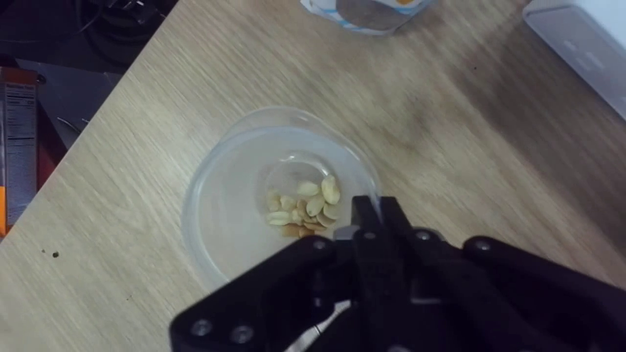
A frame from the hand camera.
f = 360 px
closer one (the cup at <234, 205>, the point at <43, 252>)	The cup at <234, 205>.
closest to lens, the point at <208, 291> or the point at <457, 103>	The point at <457, 103>.
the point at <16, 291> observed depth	34.2 centimetres.
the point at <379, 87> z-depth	22.9 centimetres.
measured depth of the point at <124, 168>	28.7 centimetres.
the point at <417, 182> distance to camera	23.4 centimetres.
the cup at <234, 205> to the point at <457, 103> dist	15.4 centimetres.
